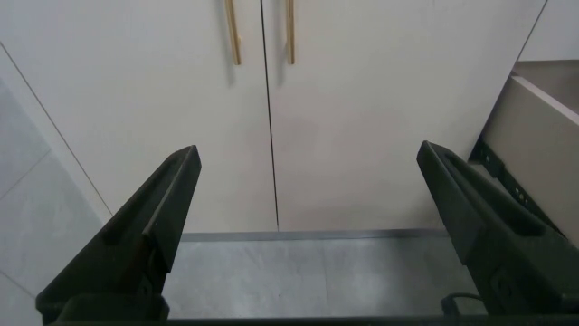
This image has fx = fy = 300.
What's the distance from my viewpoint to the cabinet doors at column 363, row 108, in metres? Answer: 0.546
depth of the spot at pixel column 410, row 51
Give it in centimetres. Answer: 47.6
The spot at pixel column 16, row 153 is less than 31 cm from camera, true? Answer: no
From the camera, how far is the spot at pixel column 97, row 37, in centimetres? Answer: 44.7
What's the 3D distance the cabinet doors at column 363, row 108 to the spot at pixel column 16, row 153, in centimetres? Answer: 62.4
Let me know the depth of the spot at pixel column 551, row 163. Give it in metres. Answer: 0.460
